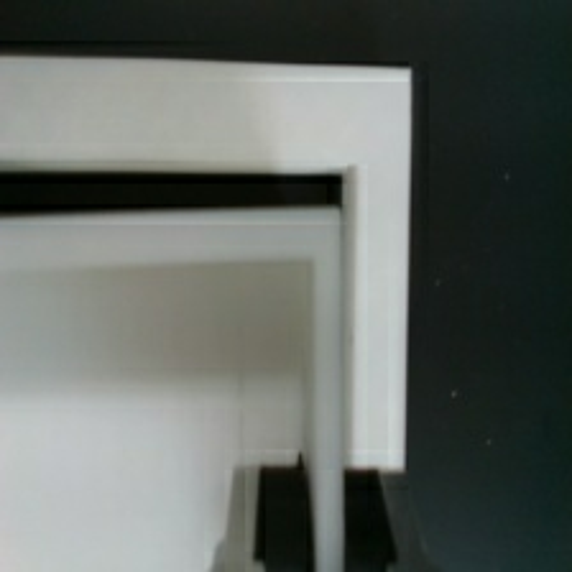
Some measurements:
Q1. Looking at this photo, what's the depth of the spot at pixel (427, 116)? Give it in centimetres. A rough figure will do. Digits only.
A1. 18

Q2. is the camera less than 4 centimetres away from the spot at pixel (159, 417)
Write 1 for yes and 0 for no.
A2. 0

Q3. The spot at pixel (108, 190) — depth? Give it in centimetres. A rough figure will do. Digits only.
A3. 17

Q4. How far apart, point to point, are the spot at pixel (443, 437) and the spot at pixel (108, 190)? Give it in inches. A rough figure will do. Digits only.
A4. 6

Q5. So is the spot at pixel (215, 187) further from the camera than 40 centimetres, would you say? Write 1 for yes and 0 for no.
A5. 0

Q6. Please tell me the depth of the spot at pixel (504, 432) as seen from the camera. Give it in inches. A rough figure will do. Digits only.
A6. 7

